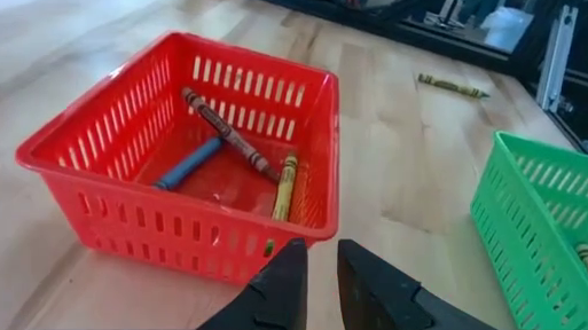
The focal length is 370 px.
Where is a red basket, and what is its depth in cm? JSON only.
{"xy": [198, 230], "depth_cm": 14.1}
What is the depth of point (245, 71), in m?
0.241
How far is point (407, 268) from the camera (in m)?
0.206
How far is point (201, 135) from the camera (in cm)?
24.9
